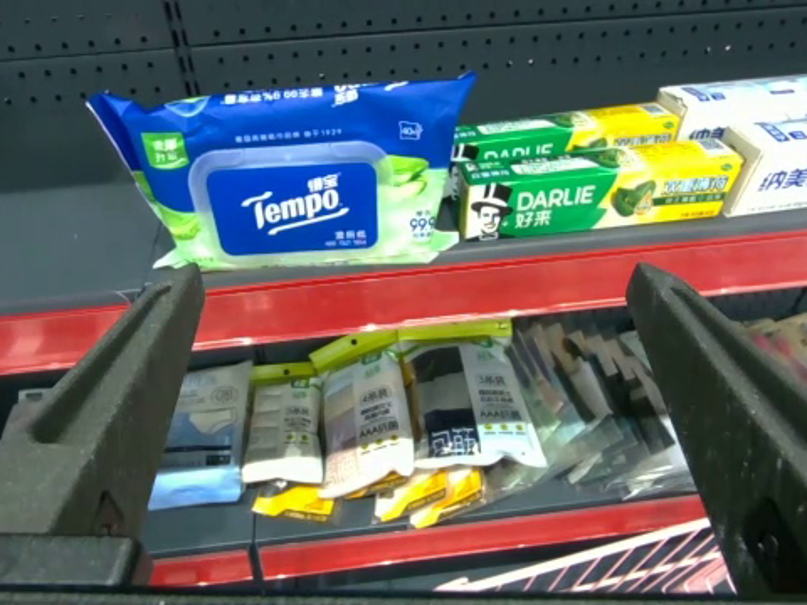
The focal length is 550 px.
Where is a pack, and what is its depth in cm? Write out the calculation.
Pixel: (291, 175)
Opposite edges: (138, 184), (448, 167)
Size in pixels = sqrt((448 - 138)^2 + (184 - 167)^2) = 310 px
True size: about 18.9 cm
Distance from the camera = focal length * true size / size in pixels = 550 * 18.9 / 310 = 33.5 cm
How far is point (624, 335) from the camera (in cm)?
85.4
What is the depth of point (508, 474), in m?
0.71
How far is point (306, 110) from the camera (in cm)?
31.1
